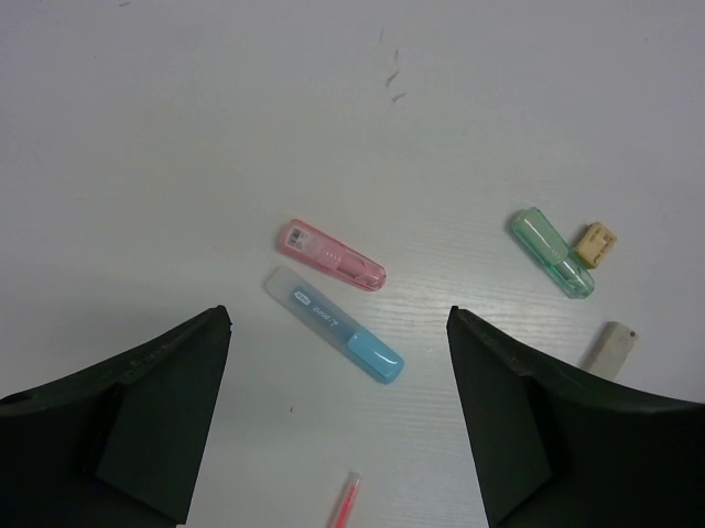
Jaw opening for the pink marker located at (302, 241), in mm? roughly 25 millimetres
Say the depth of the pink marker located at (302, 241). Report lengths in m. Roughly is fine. roughly 0.32 metres
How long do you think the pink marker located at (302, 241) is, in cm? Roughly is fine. roughly 8 centimetres
